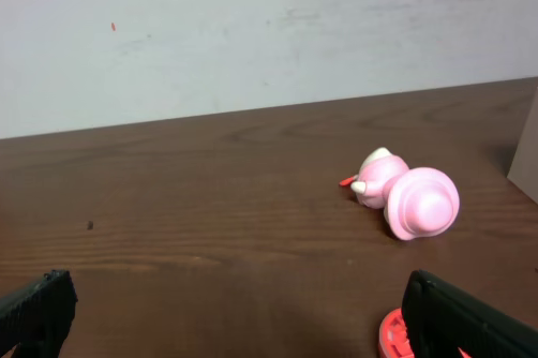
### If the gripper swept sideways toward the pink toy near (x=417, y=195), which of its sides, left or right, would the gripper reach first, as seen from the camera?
left

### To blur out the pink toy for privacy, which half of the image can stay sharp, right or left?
left

